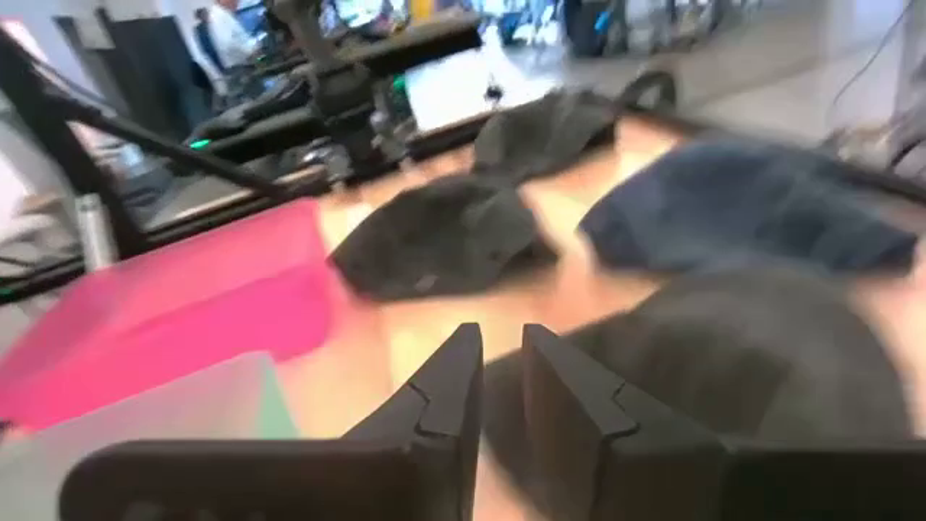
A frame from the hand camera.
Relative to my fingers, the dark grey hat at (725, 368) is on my right.
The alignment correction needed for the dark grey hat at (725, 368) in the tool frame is 0.109 metres right and 0.063 metres down.
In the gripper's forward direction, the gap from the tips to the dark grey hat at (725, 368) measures 0.085 metres.
